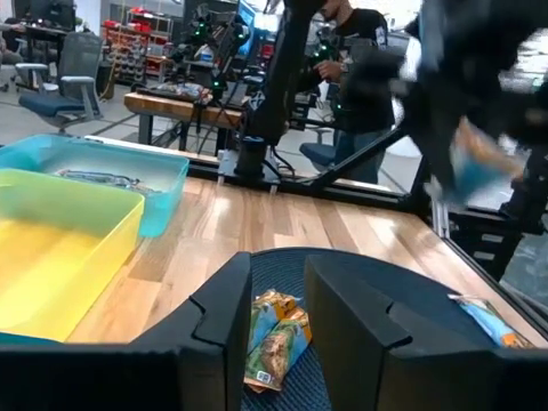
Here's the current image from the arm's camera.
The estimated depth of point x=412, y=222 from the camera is 78.1 cm.
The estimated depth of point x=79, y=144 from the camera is 65.0 cm.
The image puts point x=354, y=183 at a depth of 90.0 cm.
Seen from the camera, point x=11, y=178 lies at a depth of 45.2 cm.
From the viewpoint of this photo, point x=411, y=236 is 70.3 cm away.
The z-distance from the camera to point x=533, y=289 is 287.1 cm.
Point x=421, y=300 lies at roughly 48.8 cm from the camera.
